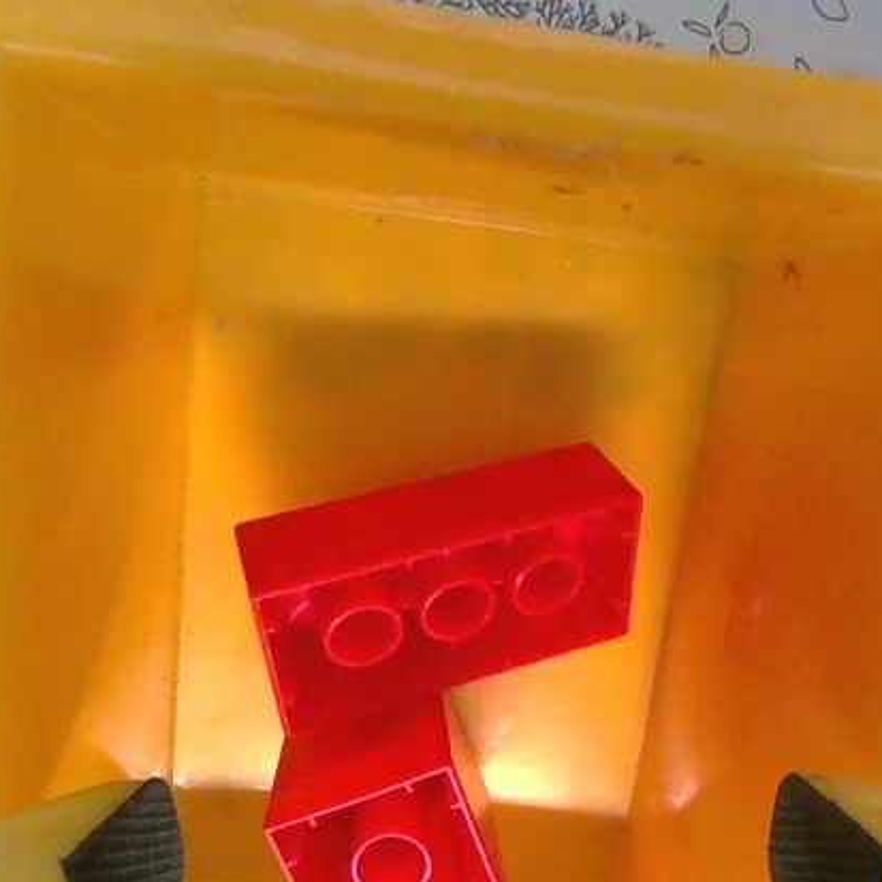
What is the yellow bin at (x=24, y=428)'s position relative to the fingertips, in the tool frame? Estimate: 4.6 centimeters left, 4.3 centimeters up and 1.1 centimeters forward.
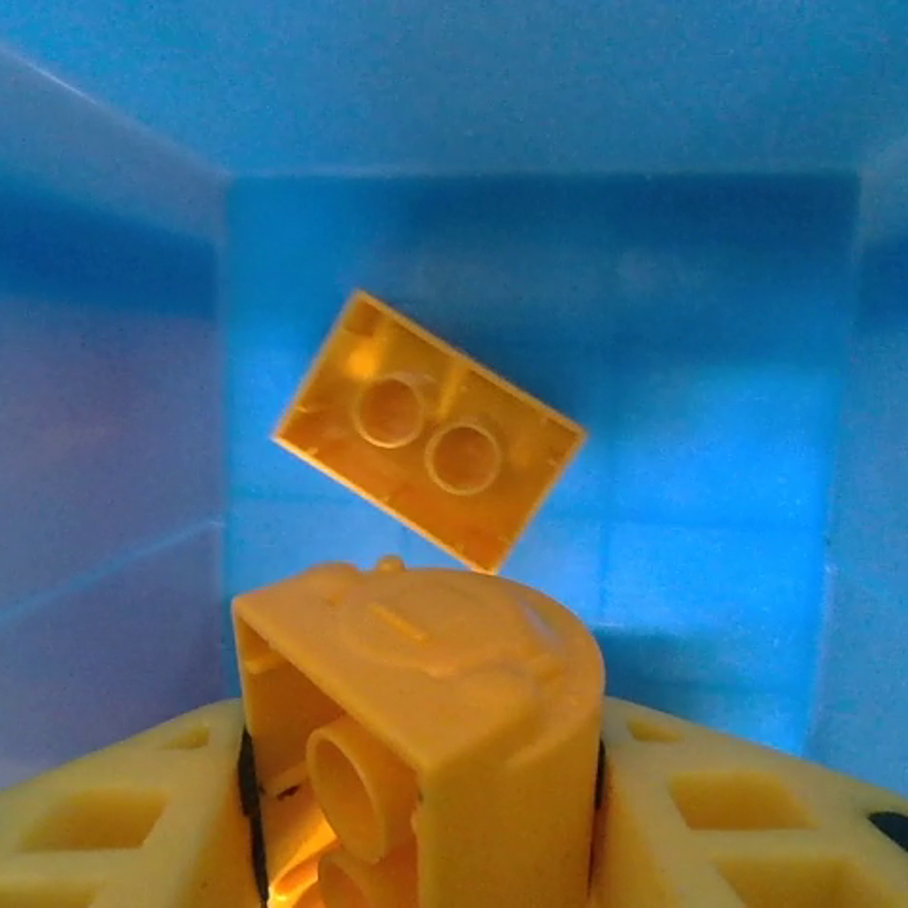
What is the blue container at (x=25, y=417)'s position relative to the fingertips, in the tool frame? Estimate: 5.5 centimeters left, 3.2 centimeters up and 2.7 centimeters forward.
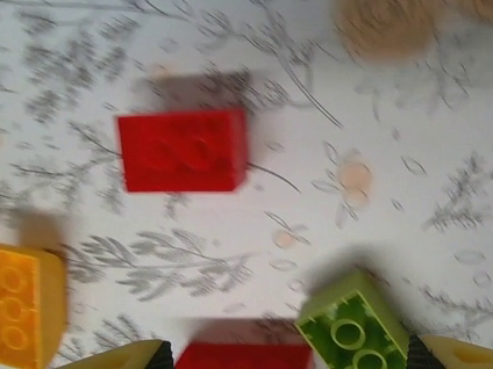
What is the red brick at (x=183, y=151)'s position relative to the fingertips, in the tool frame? Estimate: 4.0 centimeters left, 0.8 centimeters up and 9.8 centimeters forward.
